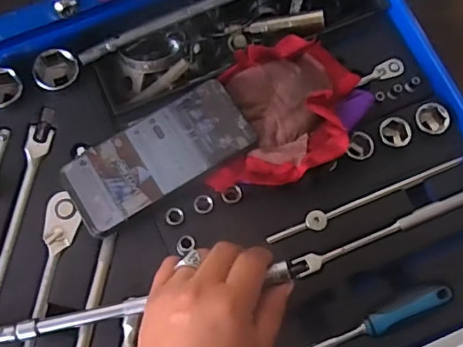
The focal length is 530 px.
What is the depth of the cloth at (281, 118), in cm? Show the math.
Edges: (284, 37), (284, 185)
Actual size across the line of sight ≈ 13.0 cm
Apparent size = 185 - 37 = 148 px
Depth = focal length * actual size / apparent size = 530 * 13.0 / 148 = 46.6 cm
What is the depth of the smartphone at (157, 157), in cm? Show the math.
Edges: (75, 204), (238, 108)
Actual size across the line of sight ≈ 16.5 cm
Apparent size = sqrt((238 - 75)^2 + (204 - 108)^2) = 189 px
Depth = focal length * actual size / apparent size = 530 * 16.5 / 189 = 46.3 cm
